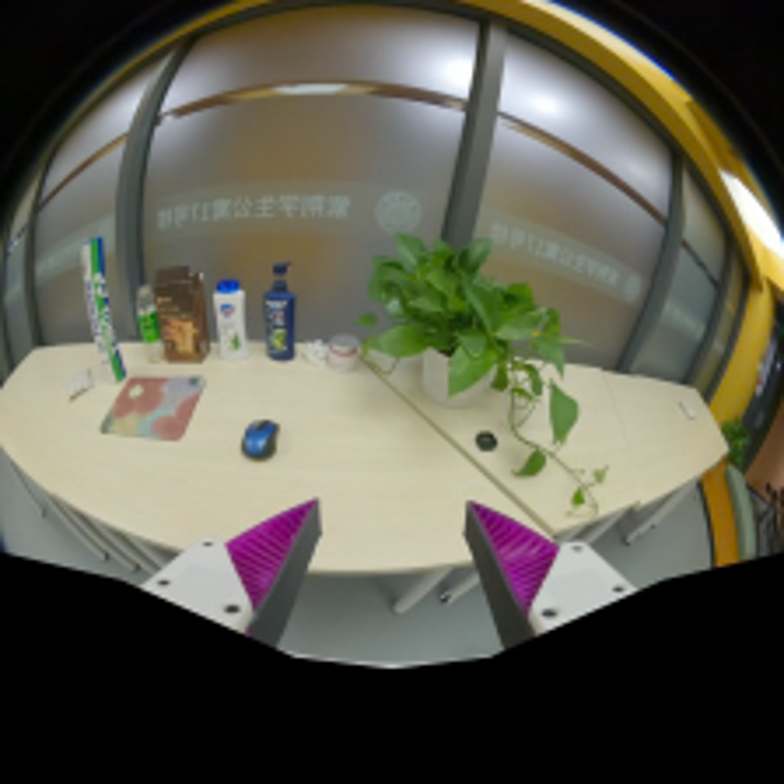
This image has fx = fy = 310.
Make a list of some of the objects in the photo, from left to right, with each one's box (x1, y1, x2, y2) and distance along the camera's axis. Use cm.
1. colorful mouse pad: [102, 378, 206, 441], 51.2 cm
2. white bottle: [136, 284, 164, 364], 57.1 cm
3. brown box: [154, 266, 210, 364], 55.1 cm
4. white bottle: [214, 280, 248, 360], 60.4 cm
5. blue computer mouse: [242, 420, 280, 458], 48.0 cm
6. dark blue pump bottle: [266, 262, 298, 360], 63.3 cm
7. green potted plant: [364, 234, 606, 511], 50.9 cm
8. small black round object: [476, 430, 497, 452], 60.0 cm

